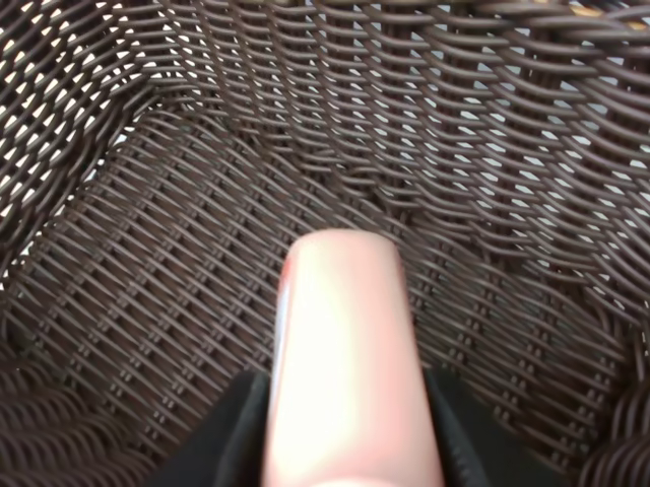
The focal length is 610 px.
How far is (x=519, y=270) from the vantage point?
0.810 ft

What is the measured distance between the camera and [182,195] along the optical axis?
292mm

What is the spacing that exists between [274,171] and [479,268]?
103 mm

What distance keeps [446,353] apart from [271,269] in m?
0.08

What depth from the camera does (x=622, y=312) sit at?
8.92 inches

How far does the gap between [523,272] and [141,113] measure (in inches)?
8.02

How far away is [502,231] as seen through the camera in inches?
9.67

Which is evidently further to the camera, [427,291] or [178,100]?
[178,100]

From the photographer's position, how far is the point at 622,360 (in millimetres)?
224

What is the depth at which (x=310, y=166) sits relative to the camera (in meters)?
0.28

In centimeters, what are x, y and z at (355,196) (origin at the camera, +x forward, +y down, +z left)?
(27.2, -2.3, -1.4)

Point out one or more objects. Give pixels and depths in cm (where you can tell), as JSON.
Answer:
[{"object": "woven floor", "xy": [204, 203], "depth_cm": 28.8}, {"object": "bottle", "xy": [345, 346]}]

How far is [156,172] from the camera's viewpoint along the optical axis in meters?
0.30

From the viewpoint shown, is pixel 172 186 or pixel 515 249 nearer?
pixel 515 249

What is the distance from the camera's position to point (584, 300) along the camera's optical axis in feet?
0.78

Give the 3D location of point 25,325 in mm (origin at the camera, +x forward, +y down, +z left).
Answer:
(276, 35, 134)

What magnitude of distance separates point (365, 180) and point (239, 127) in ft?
0.24
